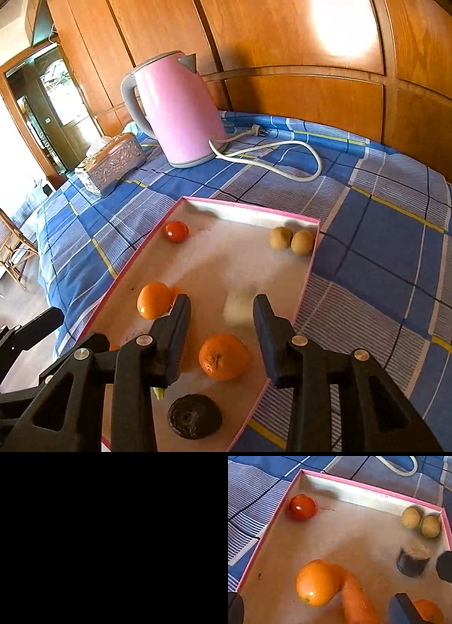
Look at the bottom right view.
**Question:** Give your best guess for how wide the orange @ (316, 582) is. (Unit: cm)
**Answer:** 3.5 centimetres

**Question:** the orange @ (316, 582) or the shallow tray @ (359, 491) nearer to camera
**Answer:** the orange

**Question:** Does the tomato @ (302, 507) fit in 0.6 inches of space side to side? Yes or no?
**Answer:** no

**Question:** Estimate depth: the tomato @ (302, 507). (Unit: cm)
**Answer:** 26.9 centimetres

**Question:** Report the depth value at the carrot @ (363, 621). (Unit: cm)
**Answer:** 17.8 centimetres

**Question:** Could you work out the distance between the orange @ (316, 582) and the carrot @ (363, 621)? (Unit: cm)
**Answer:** 4.6 centimetres

